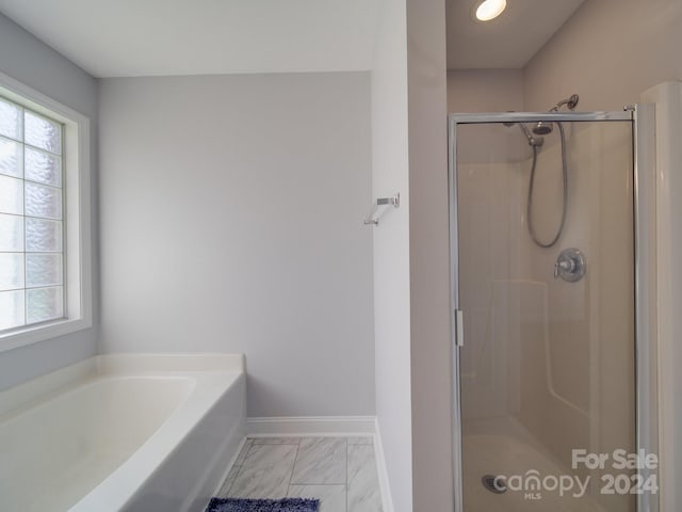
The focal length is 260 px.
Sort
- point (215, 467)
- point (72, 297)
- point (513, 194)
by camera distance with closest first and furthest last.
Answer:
point (513, 194), point (215, 467), point (72, 297)

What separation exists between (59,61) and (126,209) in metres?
0.89

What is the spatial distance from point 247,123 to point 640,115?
1894 mm

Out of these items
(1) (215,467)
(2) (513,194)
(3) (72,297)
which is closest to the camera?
(2) (513,194)

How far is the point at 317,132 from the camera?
1.69m

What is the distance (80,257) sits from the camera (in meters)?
1.62

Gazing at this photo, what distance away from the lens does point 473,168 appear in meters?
0.97

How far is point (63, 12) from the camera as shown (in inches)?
51.2

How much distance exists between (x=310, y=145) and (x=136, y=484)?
5.74 ft

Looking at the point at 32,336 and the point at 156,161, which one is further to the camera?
the point at 156,161

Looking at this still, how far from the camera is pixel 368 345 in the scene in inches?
66.9

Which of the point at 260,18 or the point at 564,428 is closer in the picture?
the point at 564,428

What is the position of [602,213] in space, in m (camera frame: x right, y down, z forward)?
(1.04, -0.17, 1.03)

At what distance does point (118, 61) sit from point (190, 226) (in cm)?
108

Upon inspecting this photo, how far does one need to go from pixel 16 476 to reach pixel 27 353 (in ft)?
1.80

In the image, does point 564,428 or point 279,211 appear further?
point 279,211

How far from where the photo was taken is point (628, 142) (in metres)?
0.98

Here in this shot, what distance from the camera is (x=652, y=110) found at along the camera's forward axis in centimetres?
94

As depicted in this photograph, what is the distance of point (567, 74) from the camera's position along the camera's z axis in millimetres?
1329

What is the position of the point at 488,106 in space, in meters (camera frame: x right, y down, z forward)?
(0.92, -0.93, 1.63)

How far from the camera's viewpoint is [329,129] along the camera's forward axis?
1.69 m

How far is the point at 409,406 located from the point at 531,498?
76cm

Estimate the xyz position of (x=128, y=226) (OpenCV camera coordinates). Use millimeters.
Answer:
(-1401, -193, 1716)
